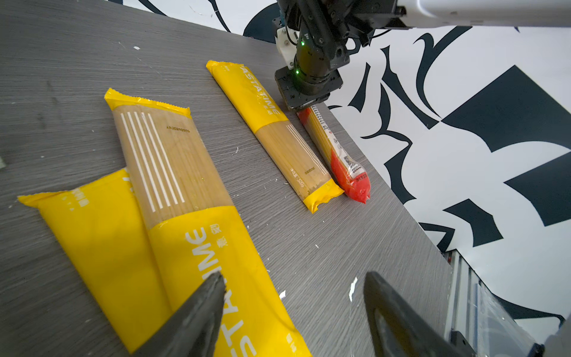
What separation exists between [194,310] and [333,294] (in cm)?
23.2

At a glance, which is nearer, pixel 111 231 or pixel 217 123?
pixel 111 231

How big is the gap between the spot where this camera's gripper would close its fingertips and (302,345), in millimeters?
113

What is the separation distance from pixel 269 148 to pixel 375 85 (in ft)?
1.20

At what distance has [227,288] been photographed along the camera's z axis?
0.504 ft

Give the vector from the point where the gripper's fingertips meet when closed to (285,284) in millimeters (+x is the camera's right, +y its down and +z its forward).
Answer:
(-7, 72, 137)

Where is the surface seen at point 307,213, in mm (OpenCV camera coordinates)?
(23, 61, 307)

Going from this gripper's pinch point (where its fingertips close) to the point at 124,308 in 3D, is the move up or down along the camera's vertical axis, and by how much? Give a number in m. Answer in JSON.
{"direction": "down", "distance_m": 0.041}

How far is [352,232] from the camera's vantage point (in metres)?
0.34

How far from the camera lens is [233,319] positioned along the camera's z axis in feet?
0.47

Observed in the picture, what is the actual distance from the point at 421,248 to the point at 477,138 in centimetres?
24.4

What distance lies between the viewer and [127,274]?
5.89 inches

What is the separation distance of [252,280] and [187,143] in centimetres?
15.5

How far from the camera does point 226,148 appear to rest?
0.29 meters

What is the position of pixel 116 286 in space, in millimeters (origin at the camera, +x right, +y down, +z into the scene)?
(-128, 78, 145)

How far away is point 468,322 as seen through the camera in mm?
366

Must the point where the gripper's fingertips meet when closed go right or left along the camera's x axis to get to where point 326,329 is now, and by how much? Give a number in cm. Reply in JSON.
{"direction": "right", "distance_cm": 3.9}

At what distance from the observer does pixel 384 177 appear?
561 millimetres

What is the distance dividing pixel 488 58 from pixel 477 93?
2.31 inches

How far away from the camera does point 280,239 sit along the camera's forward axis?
10.20 inches

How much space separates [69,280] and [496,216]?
66.4 cm

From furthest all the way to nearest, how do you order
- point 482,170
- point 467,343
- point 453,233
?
point 453,233, point 482,170, point 467,343

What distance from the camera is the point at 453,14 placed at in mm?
163

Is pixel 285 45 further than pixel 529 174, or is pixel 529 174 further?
pixel 529 174

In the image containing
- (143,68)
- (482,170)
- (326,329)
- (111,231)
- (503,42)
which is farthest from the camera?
(482,170)

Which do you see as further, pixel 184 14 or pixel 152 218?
pixel 184 14

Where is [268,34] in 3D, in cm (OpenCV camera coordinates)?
(-7.2, -38.3, 60.0)
